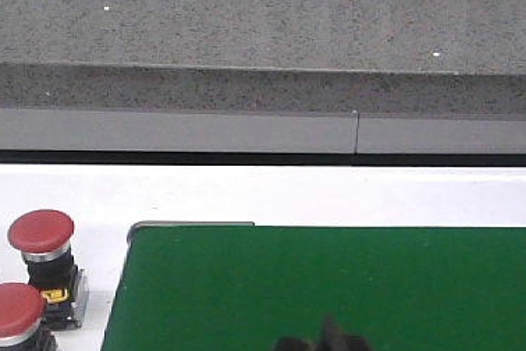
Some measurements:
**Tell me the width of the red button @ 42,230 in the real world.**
About 4 centimeters.

